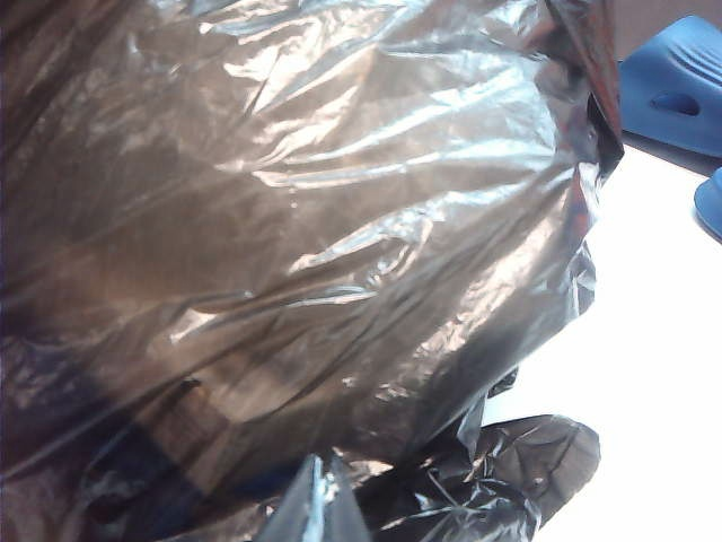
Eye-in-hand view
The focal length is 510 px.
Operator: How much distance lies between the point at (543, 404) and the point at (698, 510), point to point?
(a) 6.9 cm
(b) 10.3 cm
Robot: (a) 6.9 cm
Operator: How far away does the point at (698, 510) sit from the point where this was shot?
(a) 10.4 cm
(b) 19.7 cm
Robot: (b) 19.7 cm
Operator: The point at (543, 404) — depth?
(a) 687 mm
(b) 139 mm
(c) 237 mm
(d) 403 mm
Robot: (c) 237 mm
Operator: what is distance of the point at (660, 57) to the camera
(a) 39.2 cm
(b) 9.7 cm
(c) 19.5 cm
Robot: (a) 39.2 cm
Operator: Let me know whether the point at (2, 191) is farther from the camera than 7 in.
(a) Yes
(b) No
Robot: (b) No
